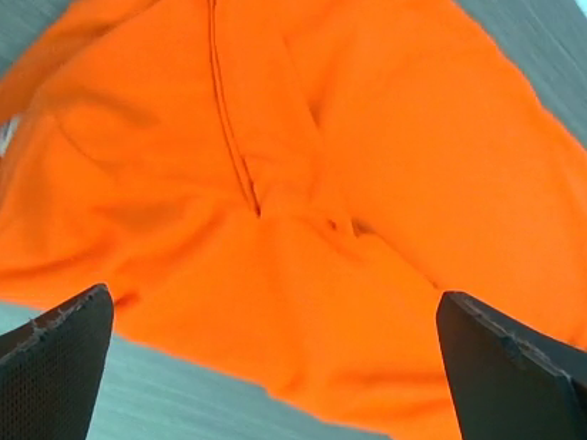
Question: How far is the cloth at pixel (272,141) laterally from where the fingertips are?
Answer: Probably 0.3 inches to the left.

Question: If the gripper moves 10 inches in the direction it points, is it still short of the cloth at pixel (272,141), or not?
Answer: Nope

